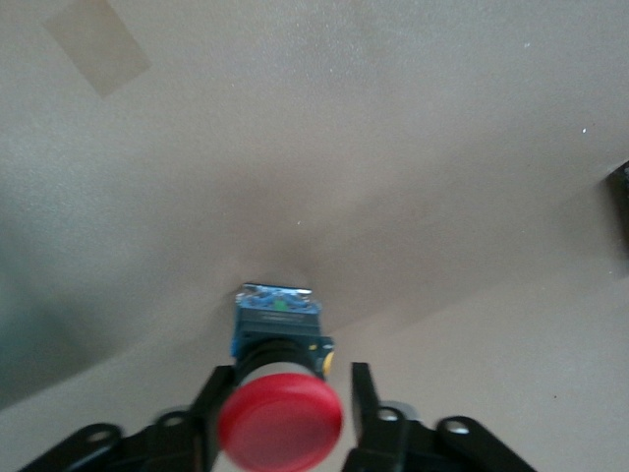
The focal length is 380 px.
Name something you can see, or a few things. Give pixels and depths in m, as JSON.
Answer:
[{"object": "red button", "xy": [279, 426], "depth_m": 0.119}]

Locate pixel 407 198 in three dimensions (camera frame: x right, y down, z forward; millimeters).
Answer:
(42, -20, 176)

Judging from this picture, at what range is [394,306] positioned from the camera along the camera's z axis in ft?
0.635

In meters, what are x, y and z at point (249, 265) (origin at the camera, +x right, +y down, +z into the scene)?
(-0.031, 0.012, 0.175)

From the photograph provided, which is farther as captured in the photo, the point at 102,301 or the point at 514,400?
the point at 514,400

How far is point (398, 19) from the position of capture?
152 mm

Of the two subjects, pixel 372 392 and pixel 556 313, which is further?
pixel 556 313

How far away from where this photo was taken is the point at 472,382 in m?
0.217

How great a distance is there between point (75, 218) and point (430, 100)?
15.9 cm

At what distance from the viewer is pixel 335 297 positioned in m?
0.187

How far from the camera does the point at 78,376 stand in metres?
0.180

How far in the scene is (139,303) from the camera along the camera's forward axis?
0.173 metres

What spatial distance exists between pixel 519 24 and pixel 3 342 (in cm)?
26.5

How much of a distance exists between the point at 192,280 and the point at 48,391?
90 mm

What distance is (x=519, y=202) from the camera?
18.6 cm

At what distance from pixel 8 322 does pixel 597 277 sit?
11.55 inches

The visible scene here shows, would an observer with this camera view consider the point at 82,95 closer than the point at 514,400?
Yes

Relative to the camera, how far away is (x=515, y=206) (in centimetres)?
18.6
